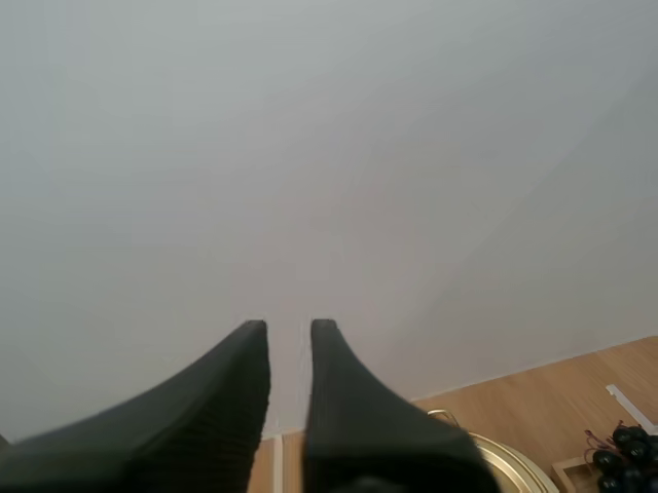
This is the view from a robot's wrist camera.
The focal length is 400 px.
Please tell me the depth of the pot at pixel (514, 467) as seen from the camera. (Unit: centimeters) Answer: Approximately 38.5 cm
Of the two, the surface at (633, 237) and the surface at (401, 129), which is closest to the camera? Answer: The surface at (401, 129)
how far away is the grapes at pixel (627, 451) from the camera in this shot
(Unit: centimeters) Answer: Approximately 38.7 cm
What's the 3D distance the grapes at pixel (627, 451) to the pot at pixel (514, 467)? (Unit: centimeters) Answer: Approximately 11.2 cm
Could you tell me how far apart the surface at (401, 129) and the surface at (299, 226) really are? (Unit: centimeters) Answer: Approximately 14.6 cm
Would you say the surface at (258, 478) lies more than 80 cm from where the camera is? Answer: No
